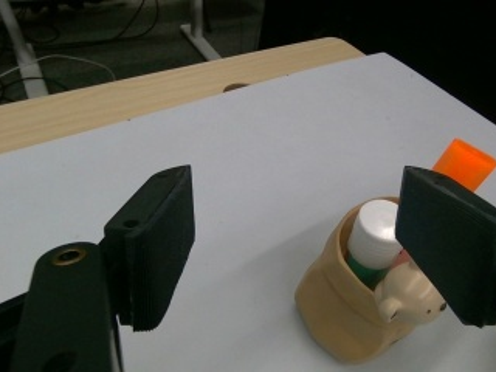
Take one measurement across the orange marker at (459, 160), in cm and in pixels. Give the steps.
Physical size ≈ 2.4 cm
Edge pixels: (444, 152), (487, 177)
Size in the image = √((487 - 444)² + (177 - 152)²) = 50 px
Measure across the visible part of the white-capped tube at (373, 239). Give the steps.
Physical size ≈ 3.4 cm
Edge pixels: (370, 201), (377, 269)
Size in the image = √((377 - 370)² + (269 - 201)²) = 68 px
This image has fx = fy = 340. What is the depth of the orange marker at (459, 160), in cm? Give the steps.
Depth = focal length × physical size / size in the image = 340 × 2.4 / 50 = 16.3 cm
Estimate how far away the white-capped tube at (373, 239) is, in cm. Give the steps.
Depth = focal length × physical size / size in the image = 340 × 3.4 / 68 = 17.0 cm
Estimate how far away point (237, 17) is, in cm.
188.1
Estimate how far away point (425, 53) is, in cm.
85.2
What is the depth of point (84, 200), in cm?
26.2
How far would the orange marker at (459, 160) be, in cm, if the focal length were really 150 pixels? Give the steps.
Depth = focal length × physical size / size in the image = 150 × 2.4 / 50 = 7.2 cm
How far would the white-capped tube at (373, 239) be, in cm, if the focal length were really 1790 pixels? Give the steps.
Depth = focal length × physical size / size in the image = 1790 × 3.4 / 68 = 89.5 cm
